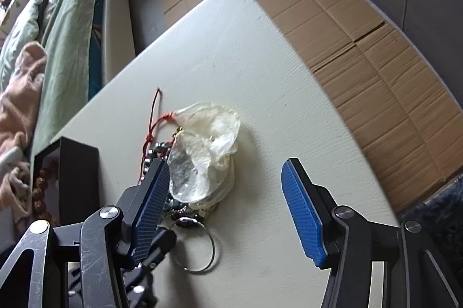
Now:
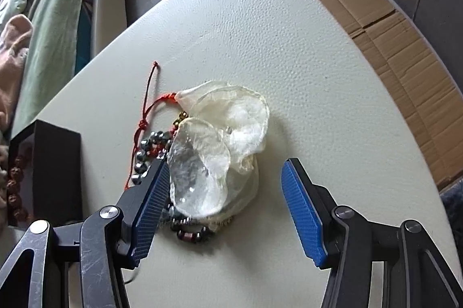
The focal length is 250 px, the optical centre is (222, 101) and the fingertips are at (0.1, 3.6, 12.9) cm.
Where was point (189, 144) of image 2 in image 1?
[184, 151]
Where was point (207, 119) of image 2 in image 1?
[196, 131]
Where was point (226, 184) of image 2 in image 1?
[208, 178]
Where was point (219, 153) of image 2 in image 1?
[203, 155]
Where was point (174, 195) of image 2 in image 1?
[173, 189]
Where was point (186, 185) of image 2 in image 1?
[181, 182]
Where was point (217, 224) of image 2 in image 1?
[205, 210]
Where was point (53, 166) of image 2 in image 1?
[75, 175]
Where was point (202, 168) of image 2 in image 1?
[193, 168]
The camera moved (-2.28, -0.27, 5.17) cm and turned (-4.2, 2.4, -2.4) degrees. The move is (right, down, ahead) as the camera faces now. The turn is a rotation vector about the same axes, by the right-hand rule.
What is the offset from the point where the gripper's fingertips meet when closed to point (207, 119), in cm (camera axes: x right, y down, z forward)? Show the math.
Same point in image 1: (196, 131)
Lens distortion: small
With the camera's turn undone = (196, 131) rotated by (4.2, -2.4, 2.4) degrees = (185, 111)
Parallax in x = 185 - 207 = -22 px
Pixels from centre = 185 - 222 = -37 px
Depth = (focal length * move right - pixels from centre * move ahead) / parallax = (250 * (-2.28) - (-37) * 5.17) / (-22) = (-570 - (-191.29)) / (-22) = -378.71 / (-22) = 17.2 cm
Right of the camera = (x - centre x) * depth / focal length = (207 - 222) * 17.2 / 250 = -1.0 cm
Down from the camera = (y - centre y) * depth / focal length = (119 - 101) * 17.2 / 250 = 1.2 cm
From the fingertips = (right, down, depth) - fingertips = (-1.0, 1.2, 17.2) - (0.1, 3.6, 12.9) = (-1.1, -2.4, 4.3) cm
If I closed now, would that point be between the fingertips? no
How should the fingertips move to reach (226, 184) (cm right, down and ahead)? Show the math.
Same point in image 1: (208, 178)
Lens distortion: small
With the camera's turn undone = (208, 178) rotated by (4.2, -2.4, 2.4) degrees = (195, 158)
Parallax in x = 195 - 226 = -31 px
Pixels from centre = 195 - 222 = -27 px
Depth = (focal length * move right - pixels from centre * move ahead) / parallax = (250 * (-2.28) - (-27) * 5.17) / (-31) = (-570 - (-139.59)) / (-31) = -430.41 / (-31) = 13.9 cm
Right of the camera: about 0.2 cm
Down from the camera: about 4.8 cm
From the fingertips = (right, down, depth) - fingertips = (0.2, 4.8, 13.9) - (0.1, 3.6, 12.9) = (0.1, 1.2, 1.0) cm
If I closed now, would that point be between the fingertips? maybe
